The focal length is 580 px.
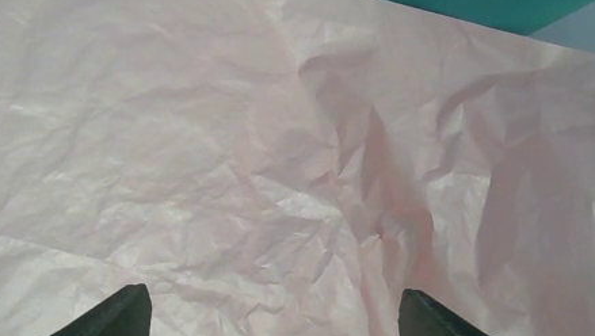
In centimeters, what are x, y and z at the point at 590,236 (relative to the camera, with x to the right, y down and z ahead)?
(19.3, 4.6, 38.4)

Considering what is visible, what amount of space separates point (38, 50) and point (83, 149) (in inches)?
2.26

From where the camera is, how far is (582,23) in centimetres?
80.6

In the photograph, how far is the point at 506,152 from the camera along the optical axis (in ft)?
1.380

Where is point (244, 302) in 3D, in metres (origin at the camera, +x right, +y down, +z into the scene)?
(-0.033, 0.085, 0.360)

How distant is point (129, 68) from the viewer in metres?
0.353

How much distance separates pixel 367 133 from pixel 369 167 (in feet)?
0.084

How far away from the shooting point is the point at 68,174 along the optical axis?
30.8cm

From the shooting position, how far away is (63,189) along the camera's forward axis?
0.998 feet

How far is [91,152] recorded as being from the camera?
32.1 centimetres

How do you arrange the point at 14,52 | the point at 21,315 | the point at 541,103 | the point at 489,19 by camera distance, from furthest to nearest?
the point at 489,19
the point at 541,103
the point at 14,52
the point at 21,315

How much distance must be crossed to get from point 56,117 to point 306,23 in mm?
221

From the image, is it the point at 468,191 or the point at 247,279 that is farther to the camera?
the point at 468,191

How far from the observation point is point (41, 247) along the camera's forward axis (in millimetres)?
288

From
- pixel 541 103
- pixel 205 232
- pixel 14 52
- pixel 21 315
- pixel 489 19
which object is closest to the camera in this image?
pixel 21 315

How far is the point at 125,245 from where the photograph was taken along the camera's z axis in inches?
12.51

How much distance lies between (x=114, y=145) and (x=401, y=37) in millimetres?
244

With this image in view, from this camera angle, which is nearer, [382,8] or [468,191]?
[468,191]

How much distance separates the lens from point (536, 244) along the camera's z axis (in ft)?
1.290

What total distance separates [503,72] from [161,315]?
299mm

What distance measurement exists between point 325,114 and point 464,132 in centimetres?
10.4

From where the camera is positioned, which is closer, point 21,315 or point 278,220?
point 21,315

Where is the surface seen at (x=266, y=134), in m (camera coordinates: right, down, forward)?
(-0.022, -0.022, 0.412)
